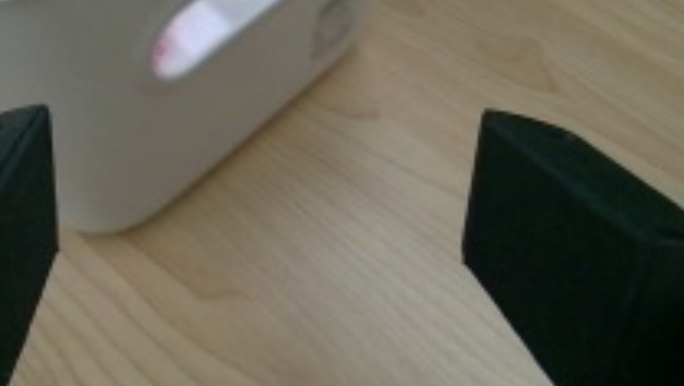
Operator: In terms of distance to the camera, which is greater: the spot at pixel (623, 14) or the spot at pixel (299, 188)?
Robot: the spot at pixel (623, 14)
Operator: In terms of distance to the camera, which is greater: the spot at pixel (400, 253) or the spot at pixel (14, 266)?
Robot: the spot at pixel (400, 253)
Operator: camera to the spot at pixel (273, 224) distance pls
Robot: 11.1 inches
Operator: Length of the straight line joining the spot at pixel (400, 253) and the spot at pixel (623, 14)?
Robot: 6.3 inches
Operator: how far away is the spot at pixel (296, 67) from the camera in this shot
Robot: 10.7 inches
Operator: How far does the spot at pixel (332, 132) lie from the point of view of this shot?
Robot: 12.0 inches
Operator: How far apart are the spot at pixel (273, 224) and the spot at pixel (296, 67) in real space, point to point?
Robot: 2.4 inches
